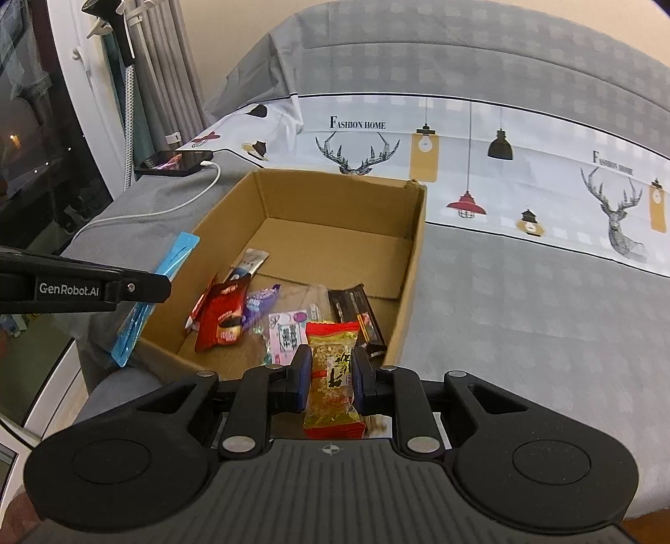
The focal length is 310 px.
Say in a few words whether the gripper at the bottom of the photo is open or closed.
Closed on a packet

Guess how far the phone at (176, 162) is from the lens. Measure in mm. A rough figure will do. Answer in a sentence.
The camera is 468 millimetres from the phone at (176, 162).

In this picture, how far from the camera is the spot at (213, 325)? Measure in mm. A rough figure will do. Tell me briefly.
Somewhere near 370 millimetres.

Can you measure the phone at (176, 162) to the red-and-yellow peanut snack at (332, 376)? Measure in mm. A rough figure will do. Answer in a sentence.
I get 498 millimetres.

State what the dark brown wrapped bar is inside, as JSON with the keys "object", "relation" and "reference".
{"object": "dark brown wrapped bar", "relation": "in", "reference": "cardboard box"}

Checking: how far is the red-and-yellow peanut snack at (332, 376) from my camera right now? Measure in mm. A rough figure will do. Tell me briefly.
Approximately 129 millimetres.

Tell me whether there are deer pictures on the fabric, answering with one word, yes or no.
Yes

